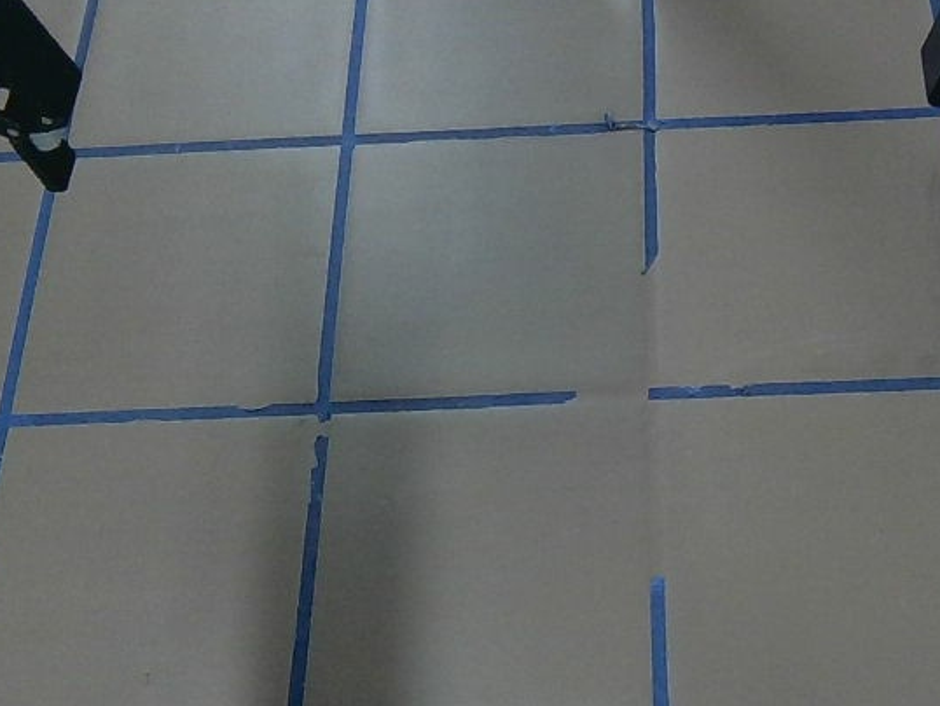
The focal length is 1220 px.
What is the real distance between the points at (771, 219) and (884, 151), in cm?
10.7
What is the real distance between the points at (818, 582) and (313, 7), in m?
0.651
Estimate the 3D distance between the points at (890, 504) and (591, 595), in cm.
21.4
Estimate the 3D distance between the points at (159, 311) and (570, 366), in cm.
32.2
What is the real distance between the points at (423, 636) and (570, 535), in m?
0.120
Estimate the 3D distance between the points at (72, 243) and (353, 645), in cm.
41.2
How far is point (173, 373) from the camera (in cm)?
91.1
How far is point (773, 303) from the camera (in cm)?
90.7
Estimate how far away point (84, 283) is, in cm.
94.9
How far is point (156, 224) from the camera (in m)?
0.971
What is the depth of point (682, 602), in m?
0.816
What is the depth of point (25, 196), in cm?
99.0
